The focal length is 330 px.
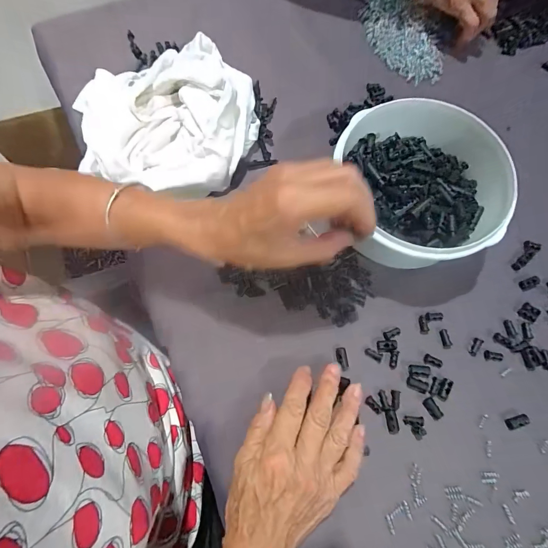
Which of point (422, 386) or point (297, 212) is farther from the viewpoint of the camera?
point (422, 386)

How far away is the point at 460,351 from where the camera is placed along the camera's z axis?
0.319 m

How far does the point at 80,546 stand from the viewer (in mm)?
190

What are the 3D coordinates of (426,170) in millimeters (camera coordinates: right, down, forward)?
(146, -99, 312)

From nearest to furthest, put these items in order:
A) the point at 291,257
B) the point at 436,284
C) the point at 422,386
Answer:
the point at 291,257 < the point at 422,386 < the point at 436,284

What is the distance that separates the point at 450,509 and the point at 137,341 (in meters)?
0.328

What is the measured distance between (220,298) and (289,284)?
7.2cm

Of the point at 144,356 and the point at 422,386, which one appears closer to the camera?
the point at 422,386

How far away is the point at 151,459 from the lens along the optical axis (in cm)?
28.0

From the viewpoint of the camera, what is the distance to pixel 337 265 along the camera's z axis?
13.43 inches

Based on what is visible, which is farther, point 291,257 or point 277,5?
point 277,5

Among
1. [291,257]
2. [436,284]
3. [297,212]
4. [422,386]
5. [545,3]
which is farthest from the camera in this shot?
[545,3]

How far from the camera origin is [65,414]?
217 mm

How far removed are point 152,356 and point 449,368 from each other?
0.305m

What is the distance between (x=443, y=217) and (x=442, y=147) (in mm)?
97

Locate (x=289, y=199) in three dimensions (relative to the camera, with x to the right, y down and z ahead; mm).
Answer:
(10, -47, 204)

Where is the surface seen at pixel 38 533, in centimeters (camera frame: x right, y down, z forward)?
(-12.1, 13.4, 16.8)

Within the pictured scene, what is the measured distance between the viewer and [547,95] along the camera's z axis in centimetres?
41.4

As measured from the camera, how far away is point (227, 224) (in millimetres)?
230

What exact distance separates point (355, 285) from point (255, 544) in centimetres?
23.1

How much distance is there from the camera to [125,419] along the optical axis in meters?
0.267

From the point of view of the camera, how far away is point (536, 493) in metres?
0.282
